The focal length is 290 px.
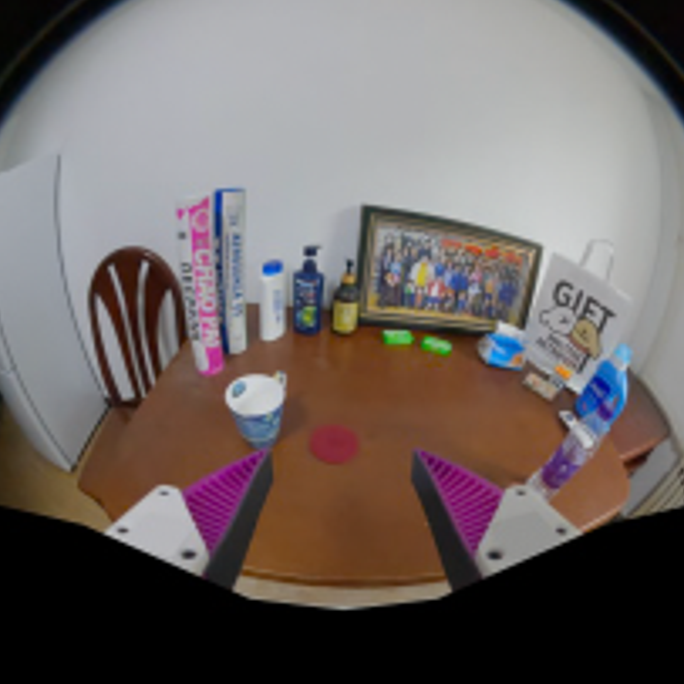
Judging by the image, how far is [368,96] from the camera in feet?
1.962

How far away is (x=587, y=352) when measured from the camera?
61.8 cm

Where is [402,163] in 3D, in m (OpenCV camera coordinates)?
(0.170, -0.507, 0.712)

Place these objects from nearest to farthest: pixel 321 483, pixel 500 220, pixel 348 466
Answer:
pixel 321 483, pixel 348 466, pixel 500 220

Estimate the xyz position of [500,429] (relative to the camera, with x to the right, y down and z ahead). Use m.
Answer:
(0.344, 0.191, 0.554)

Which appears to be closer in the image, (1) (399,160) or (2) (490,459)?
(2) (490,459)

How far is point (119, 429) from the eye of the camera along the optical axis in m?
0.802

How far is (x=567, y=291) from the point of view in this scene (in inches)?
25.44

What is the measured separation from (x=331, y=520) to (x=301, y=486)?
7.5cm

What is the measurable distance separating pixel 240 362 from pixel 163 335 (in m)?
0.413

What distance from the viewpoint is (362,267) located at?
0.800 m

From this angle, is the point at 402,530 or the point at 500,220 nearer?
the point at 402,530

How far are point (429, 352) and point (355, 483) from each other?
1.511 ft

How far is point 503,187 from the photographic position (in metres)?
0.732

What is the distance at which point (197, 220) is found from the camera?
43.7 centimetres

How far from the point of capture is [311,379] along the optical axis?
2.128ft

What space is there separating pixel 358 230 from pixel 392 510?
2.363 ft

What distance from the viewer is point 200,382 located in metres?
0.591

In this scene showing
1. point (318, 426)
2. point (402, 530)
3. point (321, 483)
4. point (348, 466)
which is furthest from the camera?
point (318, 426)

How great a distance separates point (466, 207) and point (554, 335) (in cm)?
47.2

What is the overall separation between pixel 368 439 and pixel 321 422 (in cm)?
9.4

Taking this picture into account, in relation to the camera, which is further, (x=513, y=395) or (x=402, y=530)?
(x=513, y=395)

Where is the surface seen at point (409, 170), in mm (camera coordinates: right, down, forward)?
(191, -491, 721)
